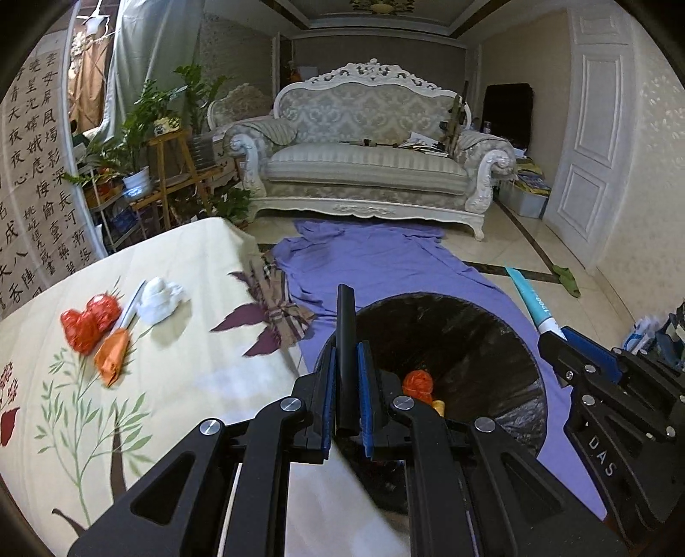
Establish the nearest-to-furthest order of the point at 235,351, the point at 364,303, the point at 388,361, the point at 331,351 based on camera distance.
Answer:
the point at 331,351
the point at 235,351
the point at 388,361
the point at 364,303

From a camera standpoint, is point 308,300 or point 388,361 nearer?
point 388,361

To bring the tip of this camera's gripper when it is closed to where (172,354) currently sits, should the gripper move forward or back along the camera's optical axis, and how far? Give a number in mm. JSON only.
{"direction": "forward", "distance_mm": 51}

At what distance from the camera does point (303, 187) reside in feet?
5.060

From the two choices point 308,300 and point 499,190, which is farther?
point 499,190

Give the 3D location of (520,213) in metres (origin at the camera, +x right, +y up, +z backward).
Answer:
(1.668, 0.713, -2.044)

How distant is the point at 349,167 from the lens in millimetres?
1408

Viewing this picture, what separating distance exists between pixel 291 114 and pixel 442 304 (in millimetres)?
2126

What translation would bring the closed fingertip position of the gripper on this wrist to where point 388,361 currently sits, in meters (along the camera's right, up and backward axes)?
(0.064, -0.075, -0.250)

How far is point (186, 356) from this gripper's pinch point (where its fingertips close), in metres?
0.140

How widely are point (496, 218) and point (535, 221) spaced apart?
0.560m

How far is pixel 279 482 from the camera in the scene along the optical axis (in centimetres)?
4.8

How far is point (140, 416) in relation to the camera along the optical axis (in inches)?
5.29

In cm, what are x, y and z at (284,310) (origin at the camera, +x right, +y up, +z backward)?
(-25.7, -9.5, -107.3)

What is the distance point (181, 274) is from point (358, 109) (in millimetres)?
2015

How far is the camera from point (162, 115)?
85.7cm

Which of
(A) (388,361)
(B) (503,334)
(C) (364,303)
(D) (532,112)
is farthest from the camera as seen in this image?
(D) (532,112)

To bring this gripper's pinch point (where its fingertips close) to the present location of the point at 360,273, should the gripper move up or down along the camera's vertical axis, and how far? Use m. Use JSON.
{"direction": "up", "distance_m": 0.105}

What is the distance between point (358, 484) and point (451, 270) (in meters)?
1.323

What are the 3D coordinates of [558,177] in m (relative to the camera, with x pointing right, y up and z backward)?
(1.981, 1.031, -1.687)

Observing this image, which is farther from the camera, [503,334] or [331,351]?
[503,334]

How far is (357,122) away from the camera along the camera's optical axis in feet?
5.761

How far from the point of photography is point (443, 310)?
34.4cm

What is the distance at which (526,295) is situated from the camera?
0.473ft

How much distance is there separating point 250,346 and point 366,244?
1.324 meters

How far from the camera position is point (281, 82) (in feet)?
11.981

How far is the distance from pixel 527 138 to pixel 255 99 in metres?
3.621
